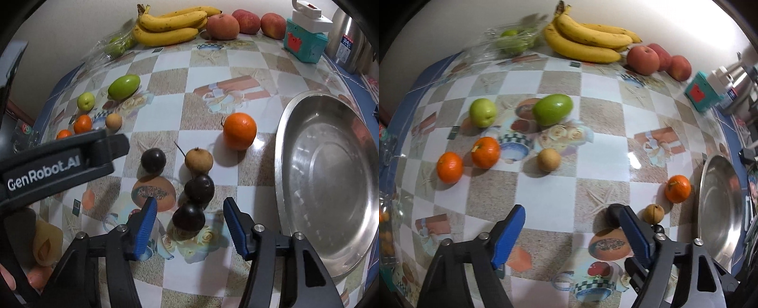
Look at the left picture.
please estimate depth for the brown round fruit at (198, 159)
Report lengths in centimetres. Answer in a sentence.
From where the picture was taken, the brown round fruit at (198, 159) is about 12.9 centimeters away.

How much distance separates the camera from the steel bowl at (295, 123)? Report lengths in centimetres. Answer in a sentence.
In this image, the depth of the steel bowl at (295, 123) is roughly 12.6 centimeters.

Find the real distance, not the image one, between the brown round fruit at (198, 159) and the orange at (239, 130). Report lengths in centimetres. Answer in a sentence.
The distance separating the brown round fruit at (198, 159) and the orange at (239, 130) is roughly 4.4 centimeters.

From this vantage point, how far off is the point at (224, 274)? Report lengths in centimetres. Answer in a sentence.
Looking through the camera, the point at (224, 274) is about 11.0 centimeters away.

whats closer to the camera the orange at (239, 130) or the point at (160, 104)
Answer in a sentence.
The orange at (239, 130) and the point at (160, 104) differ in depth, and the closer of them is the orange at (239, 130).

